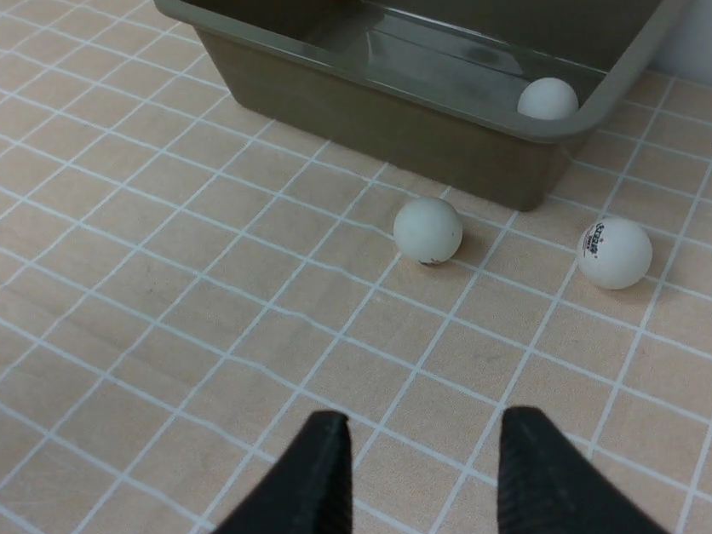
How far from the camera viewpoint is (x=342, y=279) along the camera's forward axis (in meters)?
0.454

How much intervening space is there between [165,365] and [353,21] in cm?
35.2

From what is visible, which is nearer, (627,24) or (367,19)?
(627,24)

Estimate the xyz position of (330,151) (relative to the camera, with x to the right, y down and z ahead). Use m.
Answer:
(-0.018, -0.080, 0.534)

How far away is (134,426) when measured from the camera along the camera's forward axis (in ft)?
1.302

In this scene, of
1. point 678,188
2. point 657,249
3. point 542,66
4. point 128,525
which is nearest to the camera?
point 128,525

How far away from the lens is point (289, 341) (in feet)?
1.401

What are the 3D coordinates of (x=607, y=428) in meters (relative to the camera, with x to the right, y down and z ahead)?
(0.125, 0.080, 0.377)

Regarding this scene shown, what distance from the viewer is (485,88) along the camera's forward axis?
0.568 metres

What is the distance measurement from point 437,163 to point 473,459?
0.196 metres

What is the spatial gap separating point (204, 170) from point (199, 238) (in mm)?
64

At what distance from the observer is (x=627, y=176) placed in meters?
0.498

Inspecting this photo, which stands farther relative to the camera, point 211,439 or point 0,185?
point 0,185

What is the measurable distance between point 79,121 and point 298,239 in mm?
207

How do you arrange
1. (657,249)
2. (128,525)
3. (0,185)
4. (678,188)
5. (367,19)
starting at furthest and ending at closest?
(367,19) > (0,185) > (678,188) > (657,249) > (128,525)

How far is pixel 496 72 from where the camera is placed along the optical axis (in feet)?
1.906

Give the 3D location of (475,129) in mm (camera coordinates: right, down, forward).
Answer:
(67, -77, 429)

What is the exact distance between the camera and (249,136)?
54.9cm

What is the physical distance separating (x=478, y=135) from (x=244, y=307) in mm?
165

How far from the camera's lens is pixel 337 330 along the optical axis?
429mm

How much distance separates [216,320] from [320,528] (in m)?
0.358

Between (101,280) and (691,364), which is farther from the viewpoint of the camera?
(101,280)

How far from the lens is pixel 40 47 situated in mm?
640
